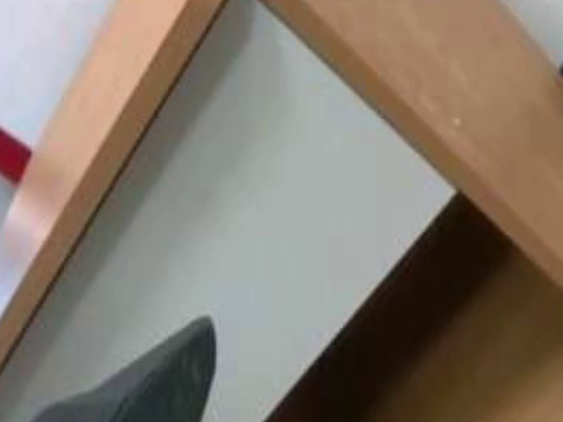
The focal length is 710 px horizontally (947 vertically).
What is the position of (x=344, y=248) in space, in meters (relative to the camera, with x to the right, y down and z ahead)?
(0.039, 0.017, 0.428)

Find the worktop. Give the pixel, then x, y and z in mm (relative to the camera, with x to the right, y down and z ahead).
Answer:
[431, 58], at (94, -72, 440)

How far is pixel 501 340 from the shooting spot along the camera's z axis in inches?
25.16

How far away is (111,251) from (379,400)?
412 millimetres

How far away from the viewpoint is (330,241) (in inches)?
16.75

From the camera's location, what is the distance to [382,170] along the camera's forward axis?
39.9cm

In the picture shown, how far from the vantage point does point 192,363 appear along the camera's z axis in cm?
12.0

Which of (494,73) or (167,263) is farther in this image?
(494,73)

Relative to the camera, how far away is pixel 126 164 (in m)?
0.40

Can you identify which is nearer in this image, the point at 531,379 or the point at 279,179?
the point at 279,179

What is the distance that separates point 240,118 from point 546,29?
0.47 meters

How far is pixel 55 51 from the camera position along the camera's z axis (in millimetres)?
772

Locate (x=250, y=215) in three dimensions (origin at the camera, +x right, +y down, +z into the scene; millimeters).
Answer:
(-15, 2, 417)

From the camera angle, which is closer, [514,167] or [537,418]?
[514,167]

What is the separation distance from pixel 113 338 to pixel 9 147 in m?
0.60

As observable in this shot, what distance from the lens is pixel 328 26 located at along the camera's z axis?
35.7 centimetres

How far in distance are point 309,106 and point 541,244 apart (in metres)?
0.15

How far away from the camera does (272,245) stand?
42.8 cm
